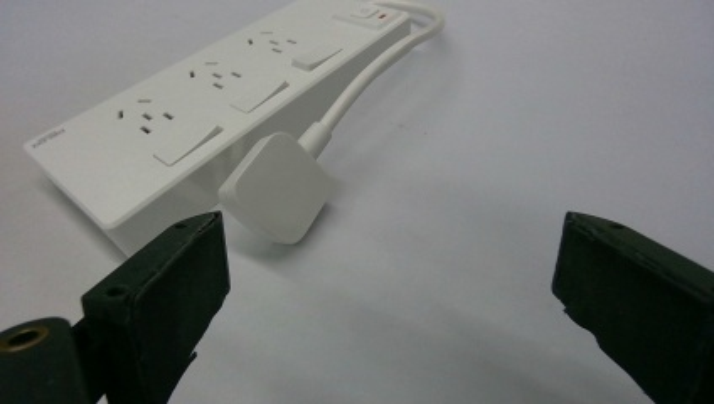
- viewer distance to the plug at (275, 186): 13.8 cm
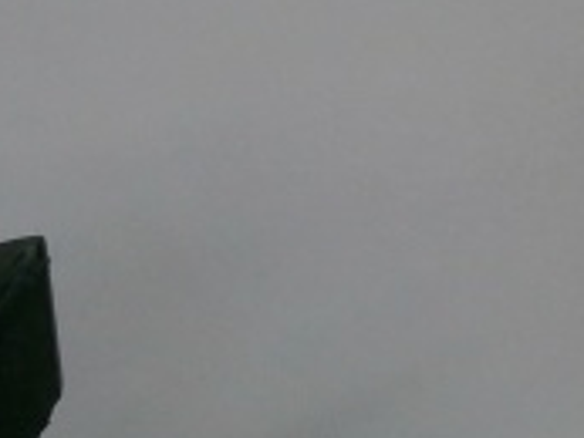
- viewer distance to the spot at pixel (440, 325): 20.0 cm
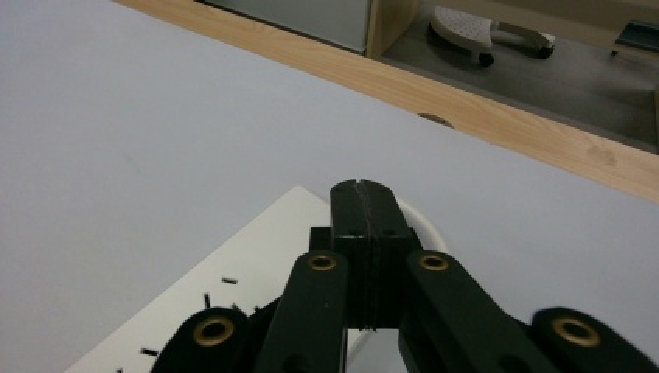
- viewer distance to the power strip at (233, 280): 16.6 cm
